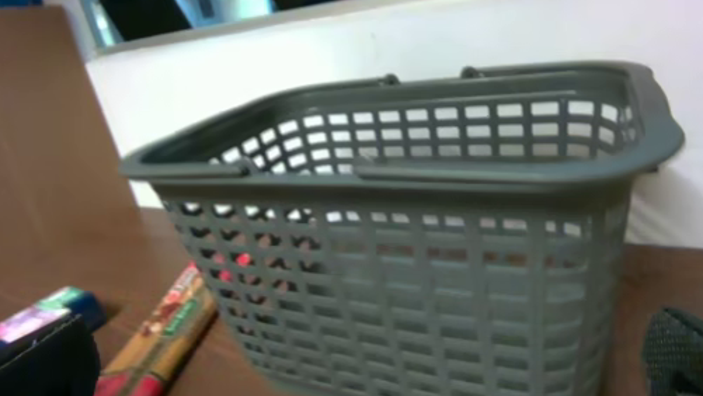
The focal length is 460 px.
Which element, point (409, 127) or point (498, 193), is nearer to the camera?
point (498, 193)

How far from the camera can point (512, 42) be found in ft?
1.894

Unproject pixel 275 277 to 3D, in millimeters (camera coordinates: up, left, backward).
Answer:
(-64, 61, -375)

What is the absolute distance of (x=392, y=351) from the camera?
361 millimetres

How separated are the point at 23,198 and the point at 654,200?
1.098 m

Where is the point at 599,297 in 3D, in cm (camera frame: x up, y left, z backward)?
(-6.2, -15.7, -28.2)

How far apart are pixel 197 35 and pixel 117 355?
55.6cm

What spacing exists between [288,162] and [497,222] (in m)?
0.380

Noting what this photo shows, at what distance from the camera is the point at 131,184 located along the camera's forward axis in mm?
1116

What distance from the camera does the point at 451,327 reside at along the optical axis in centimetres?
35.2

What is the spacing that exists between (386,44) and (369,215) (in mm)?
445

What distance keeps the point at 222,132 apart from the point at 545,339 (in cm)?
38.0

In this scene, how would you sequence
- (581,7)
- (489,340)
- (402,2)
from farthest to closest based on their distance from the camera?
(402,2), (581,7), (489,340)

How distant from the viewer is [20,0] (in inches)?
35.95

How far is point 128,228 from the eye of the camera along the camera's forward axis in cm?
100.8

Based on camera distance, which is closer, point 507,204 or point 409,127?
point 507,204

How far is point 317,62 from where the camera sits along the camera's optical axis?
2.410 ft

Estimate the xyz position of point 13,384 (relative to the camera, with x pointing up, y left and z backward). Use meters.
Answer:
(-0.029, 0.054, -0.075)

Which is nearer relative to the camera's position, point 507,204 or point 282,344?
point 507,204

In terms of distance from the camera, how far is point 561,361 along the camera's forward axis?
1.007ft

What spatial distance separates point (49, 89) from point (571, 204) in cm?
104.9

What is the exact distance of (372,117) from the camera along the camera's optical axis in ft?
1.849

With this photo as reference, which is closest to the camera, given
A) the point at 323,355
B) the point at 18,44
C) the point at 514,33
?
the point at 323,355
